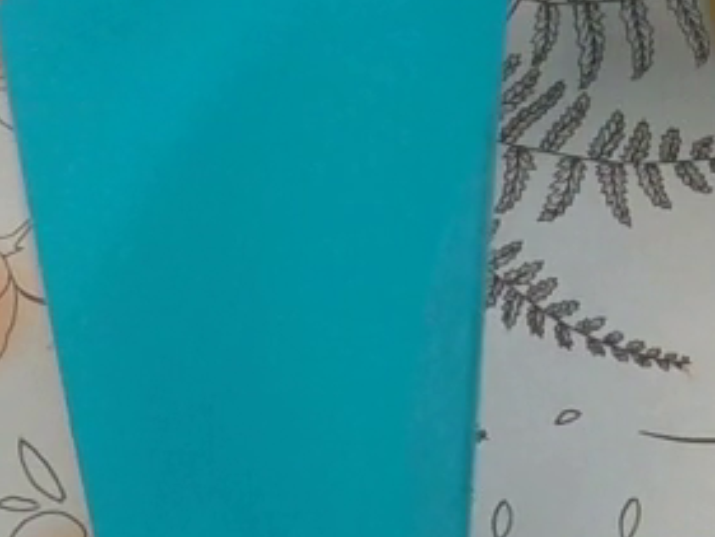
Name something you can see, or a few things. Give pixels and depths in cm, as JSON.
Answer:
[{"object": "blue paper", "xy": [273, 235], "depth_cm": 12.2}]

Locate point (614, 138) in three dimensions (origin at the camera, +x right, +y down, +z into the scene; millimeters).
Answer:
(37, -18, 145)

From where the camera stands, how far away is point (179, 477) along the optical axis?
120 mm

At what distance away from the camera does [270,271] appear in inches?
4.77

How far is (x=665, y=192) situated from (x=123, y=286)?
7.5 cm

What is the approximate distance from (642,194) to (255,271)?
5.6 cm

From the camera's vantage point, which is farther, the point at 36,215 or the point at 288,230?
the point at 36,215

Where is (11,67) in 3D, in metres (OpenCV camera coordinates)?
(-0.051, -0.029, 0.153)

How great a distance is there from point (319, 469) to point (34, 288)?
0.051 metres

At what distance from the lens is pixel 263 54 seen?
127 mm

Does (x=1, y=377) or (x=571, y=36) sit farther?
(x=571, y=36)

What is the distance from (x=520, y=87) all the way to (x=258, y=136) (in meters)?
0.044

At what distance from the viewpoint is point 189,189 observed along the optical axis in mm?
131

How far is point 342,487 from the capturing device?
0.109 metres

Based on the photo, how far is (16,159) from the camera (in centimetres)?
14.6

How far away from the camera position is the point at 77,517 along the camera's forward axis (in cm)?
12.1

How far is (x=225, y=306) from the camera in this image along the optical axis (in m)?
0.124
